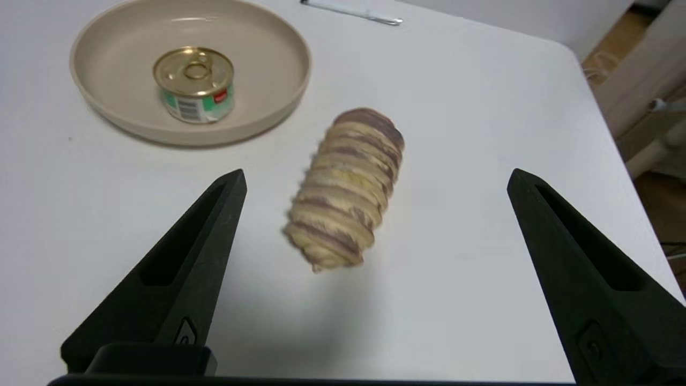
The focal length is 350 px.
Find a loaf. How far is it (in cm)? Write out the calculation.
Location: (345, 188)
Opposite edges: (305, 175), (387, 207)
Size in pixels = sqrt((387 - 305)^2 + (207 - 175)^2) = 88 px
Actual size ≈ 6.7 cm
Depth = focal length * actual size / size in pixels = 350 * 6.7 / 88 = 26.6 cm
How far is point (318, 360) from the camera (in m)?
0.222
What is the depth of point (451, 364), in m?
0.236
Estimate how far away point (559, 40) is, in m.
0.549
